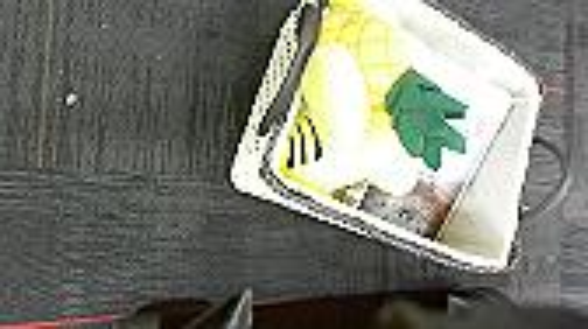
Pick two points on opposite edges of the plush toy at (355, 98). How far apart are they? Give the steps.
Actual size ≈ 12.6 cm
Endpoints: (301, 84), (443, 121)
Apparent size = √((443 − 301)² + (121 − 84)²) = 147 px
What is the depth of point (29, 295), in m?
0.39
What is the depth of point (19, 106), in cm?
38.6
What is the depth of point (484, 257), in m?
0.46
